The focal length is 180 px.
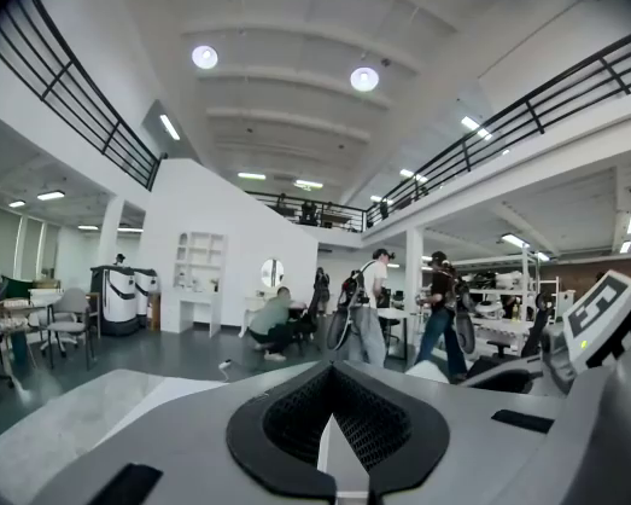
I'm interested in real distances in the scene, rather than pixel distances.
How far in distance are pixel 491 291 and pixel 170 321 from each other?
14.919 feet

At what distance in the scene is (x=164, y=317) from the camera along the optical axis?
8.012 ft

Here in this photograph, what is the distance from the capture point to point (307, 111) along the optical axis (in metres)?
4.485

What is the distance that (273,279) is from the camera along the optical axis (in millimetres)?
3398

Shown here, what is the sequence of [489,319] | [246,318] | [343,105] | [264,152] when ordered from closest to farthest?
[489,319] → [246,318] → [343,105] → [264,152]

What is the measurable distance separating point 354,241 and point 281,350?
384.9 cm

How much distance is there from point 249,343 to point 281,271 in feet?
4.736

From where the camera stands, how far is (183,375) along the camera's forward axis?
138.0 centimetres

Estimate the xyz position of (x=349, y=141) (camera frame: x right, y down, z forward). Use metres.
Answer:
(1.032, -3.564, 5.408)

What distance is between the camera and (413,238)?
3.225 metres

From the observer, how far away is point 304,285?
3513 mm

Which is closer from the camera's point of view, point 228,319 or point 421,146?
point 228,319

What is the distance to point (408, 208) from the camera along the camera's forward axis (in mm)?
3321

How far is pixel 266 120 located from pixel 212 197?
3.095 metres

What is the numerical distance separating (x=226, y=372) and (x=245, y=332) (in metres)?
1.300

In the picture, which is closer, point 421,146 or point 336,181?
point 421,146

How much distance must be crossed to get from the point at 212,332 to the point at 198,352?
0.740 m

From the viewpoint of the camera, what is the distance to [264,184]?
300.27 inches

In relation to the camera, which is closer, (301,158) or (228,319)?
(228,319)

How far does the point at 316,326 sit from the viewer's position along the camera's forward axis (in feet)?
8.515

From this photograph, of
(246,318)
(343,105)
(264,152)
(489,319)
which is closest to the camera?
(489,319)

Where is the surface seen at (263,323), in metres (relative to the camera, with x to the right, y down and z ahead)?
(-0.672, 0.891, 2.185)

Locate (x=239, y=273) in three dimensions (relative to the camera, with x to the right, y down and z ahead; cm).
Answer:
(-141.0, 37.3, 324.9)
